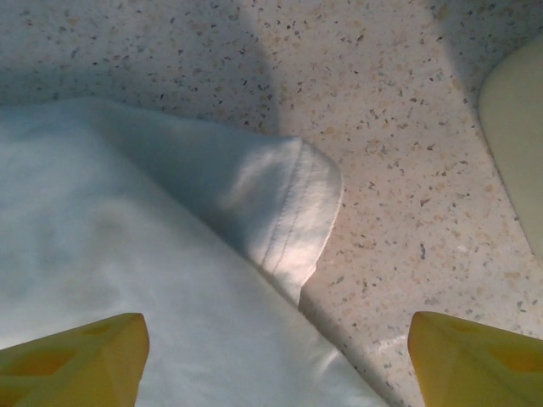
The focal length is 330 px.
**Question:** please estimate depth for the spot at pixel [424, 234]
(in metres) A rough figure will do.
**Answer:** 0.16

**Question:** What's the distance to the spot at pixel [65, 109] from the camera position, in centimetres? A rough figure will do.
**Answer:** 15

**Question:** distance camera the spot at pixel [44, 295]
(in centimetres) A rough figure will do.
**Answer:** 16

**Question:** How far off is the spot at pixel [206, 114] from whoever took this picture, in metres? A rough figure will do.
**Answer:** 0.16

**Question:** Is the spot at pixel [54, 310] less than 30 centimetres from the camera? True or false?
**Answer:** True.

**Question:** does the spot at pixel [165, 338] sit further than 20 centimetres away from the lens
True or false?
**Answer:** False.

